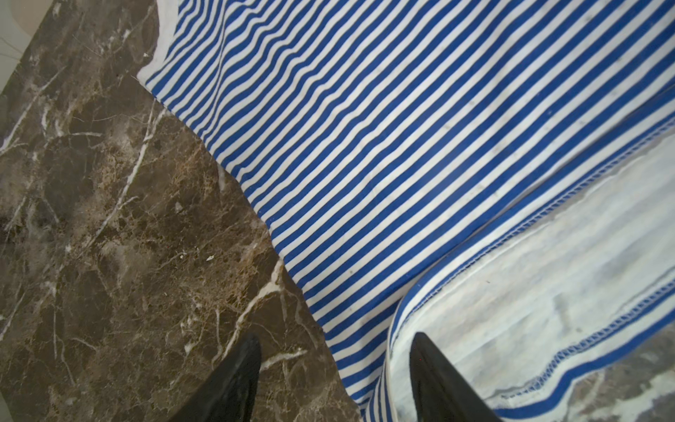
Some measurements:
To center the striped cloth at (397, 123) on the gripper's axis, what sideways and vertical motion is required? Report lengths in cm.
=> The gripper should go 4.0cm right and 6.6cm up.
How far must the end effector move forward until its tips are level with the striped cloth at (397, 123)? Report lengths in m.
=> 0.095m.
